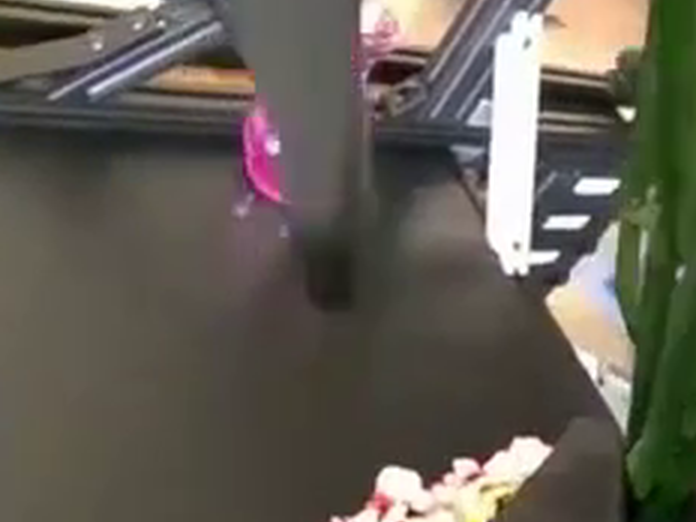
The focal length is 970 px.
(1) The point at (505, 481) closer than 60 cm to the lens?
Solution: yes
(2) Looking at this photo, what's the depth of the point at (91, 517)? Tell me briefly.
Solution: The depth is 37.5 cm.
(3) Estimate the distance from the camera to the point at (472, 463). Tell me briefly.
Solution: Looks like 45.6 cm.
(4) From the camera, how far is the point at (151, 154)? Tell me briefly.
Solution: Approximately 51.4 cm.
